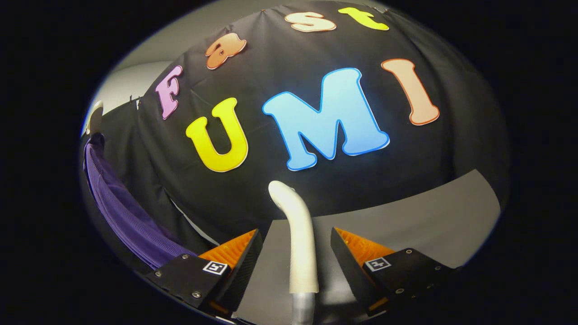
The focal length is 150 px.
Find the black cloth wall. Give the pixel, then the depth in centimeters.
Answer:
(280,58), 38.1 centimeters

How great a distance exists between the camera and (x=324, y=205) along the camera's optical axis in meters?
0.548

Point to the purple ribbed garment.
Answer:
[119,208]

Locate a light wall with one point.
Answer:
(131, 79)

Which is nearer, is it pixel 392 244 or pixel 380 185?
pixel 392 244

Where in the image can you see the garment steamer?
(300,234)

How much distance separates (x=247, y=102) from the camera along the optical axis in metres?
0.489

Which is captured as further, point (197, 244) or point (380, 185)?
point (197, 244)

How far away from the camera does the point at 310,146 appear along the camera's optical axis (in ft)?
1.590

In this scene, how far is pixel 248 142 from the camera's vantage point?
550mm

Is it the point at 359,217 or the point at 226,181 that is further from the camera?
the point at 226,181

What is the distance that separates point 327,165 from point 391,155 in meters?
0.226

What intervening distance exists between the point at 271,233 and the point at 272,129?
1.275 feet

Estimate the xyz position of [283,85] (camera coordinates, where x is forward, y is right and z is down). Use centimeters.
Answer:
(42.4, -3.2, -31.8)

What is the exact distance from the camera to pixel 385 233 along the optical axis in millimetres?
181

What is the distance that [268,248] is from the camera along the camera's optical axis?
9.92 inches

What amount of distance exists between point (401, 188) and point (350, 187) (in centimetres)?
20.7

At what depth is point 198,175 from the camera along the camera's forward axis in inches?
25.57

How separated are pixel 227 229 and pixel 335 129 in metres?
0.817

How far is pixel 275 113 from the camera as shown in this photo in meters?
0.474

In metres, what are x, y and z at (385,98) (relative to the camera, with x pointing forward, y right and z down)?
(0.340, 0.283, -0.245)
